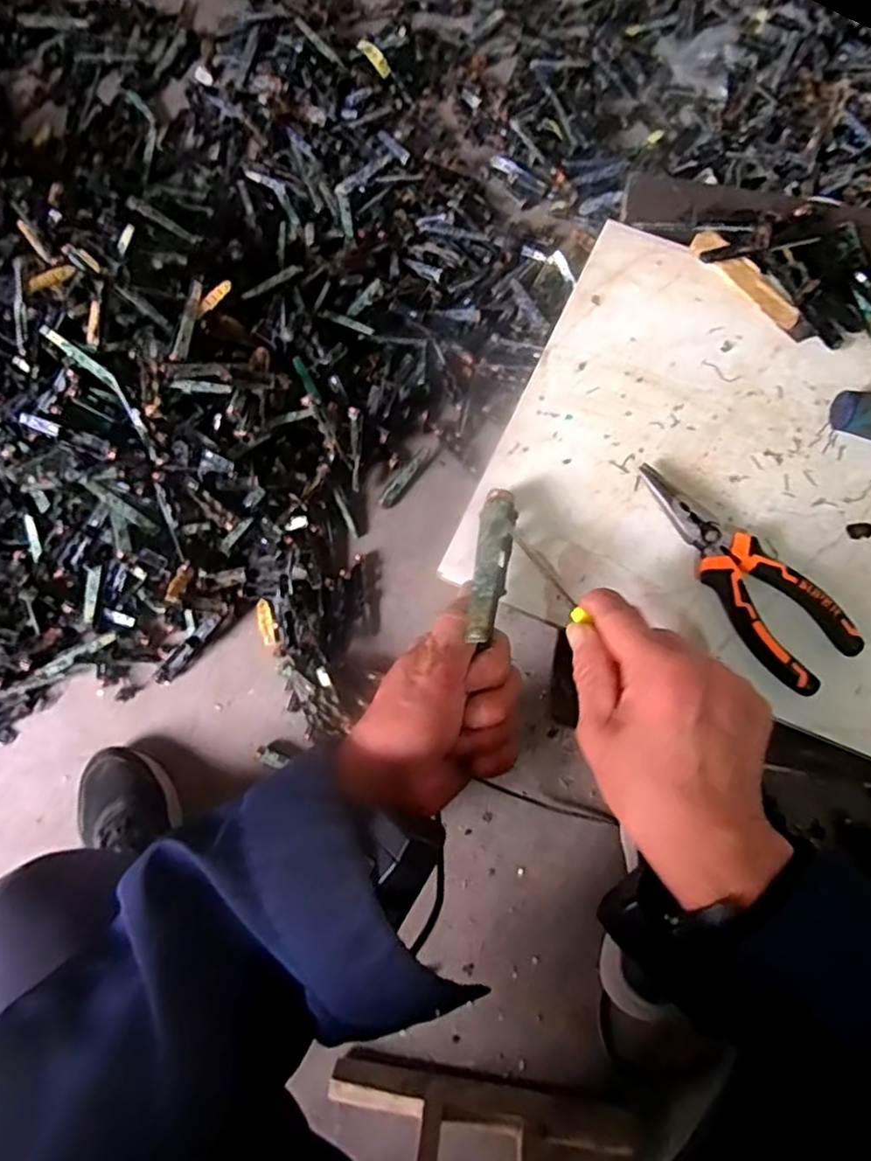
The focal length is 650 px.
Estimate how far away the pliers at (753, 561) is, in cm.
39.0
